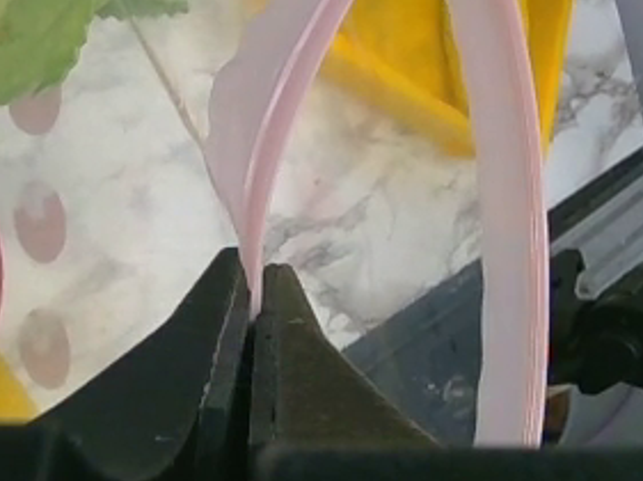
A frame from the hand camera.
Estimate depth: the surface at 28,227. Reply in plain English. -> The range from the camera to the surface at 28,227 is 16.8 in.
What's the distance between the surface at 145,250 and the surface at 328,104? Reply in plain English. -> Between the surface at 145,250 and the surface at 328,104, the distance is 6.6 in.
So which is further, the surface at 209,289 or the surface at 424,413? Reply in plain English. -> When the surface at 209,289 and the surface at 424,413 are compared by camera distance, the farther is the surface at 424,413.
